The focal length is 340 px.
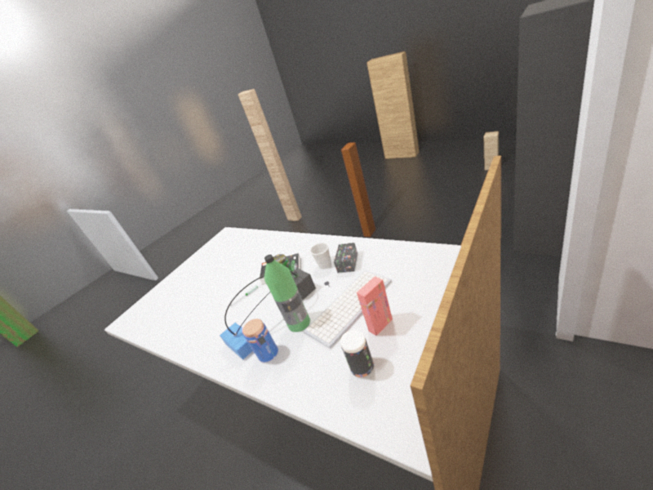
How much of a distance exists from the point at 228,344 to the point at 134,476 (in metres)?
1.220

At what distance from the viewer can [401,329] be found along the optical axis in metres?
1.091

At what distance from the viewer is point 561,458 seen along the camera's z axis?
132.6cm

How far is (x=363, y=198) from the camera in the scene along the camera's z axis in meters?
2.766

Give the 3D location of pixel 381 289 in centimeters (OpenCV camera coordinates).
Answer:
(17.0, 13.7, 104.6)

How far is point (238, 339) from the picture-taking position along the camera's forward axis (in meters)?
1.181

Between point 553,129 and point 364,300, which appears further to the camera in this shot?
point 553,129

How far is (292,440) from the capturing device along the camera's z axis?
1678 millimetres

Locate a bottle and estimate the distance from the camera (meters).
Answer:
[286, 295], 1.112 meters

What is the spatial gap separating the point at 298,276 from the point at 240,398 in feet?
3.482

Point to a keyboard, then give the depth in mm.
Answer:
(340, 313), 1200 mm

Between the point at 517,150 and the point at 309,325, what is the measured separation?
1.564 meters

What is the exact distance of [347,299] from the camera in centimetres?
125.2

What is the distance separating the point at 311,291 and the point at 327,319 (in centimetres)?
19.2

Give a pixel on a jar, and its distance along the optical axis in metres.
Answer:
(260, 340), 1.075 metres

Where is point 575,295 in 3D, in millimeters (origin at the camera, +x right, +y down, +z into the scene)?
(1122, 227, 1533)

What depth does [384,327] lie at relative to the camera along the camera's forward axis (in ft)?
3.645

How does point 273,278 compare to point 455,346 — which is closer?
point 455,346

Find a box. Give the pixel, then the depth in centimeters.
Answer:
(375,305), 104.7 centimeters

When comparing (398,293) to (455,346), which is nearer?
(455,346)

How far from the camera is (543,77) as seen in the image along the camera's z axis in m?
1.655
